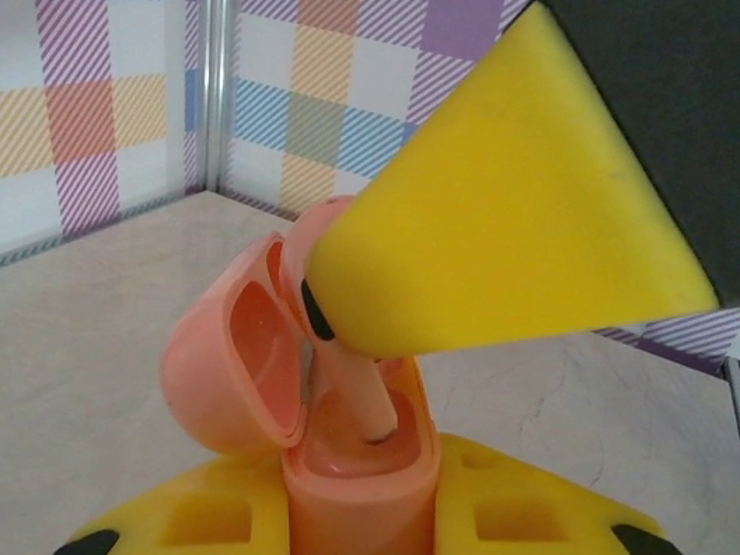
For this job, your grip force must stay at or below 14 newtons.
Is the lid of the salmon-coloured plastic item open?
Yes, it's open.
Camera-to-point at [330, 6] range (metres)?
~0.69m
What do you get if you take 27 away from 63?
36
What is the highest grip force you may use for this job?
14 newtons
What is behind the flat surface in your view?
There are white panels with a colourful plaid pattern behind it.
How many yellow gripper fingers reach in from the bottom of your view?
Two yellow fingers reach in from the bottom.
